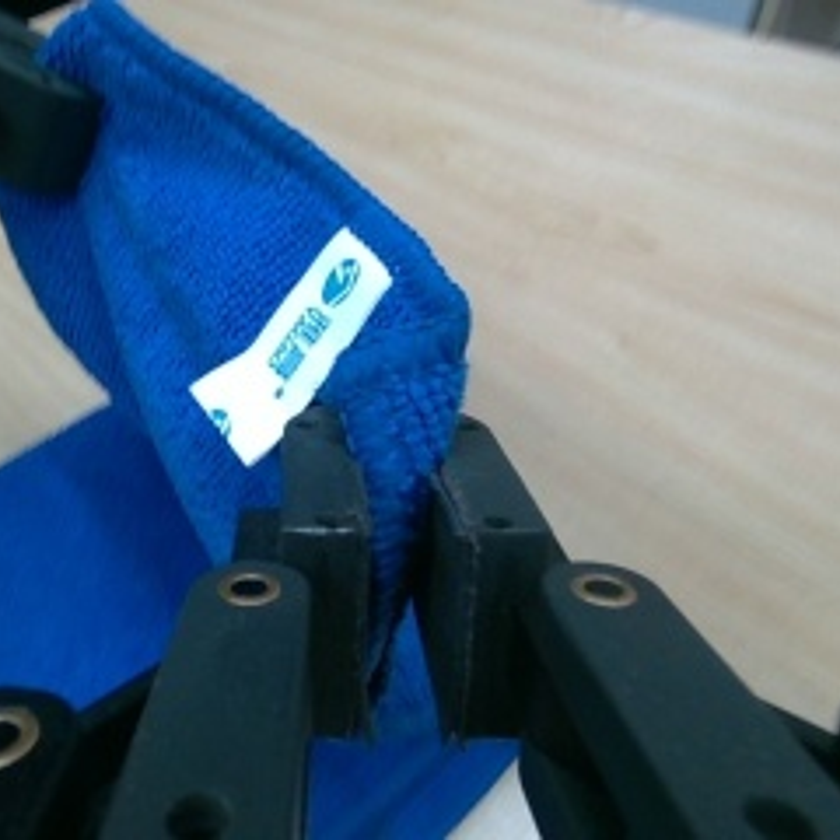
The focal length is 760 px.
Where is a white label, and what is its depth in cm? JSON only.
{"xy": [257, 393], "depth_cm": 10.3}
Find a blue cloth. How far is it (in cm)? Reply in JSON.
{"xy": [19, 589], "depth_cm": 20.4}
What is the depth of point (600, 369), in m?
0.243
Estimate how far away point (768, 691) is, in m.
0.172
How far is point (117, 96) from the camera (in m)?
0.141
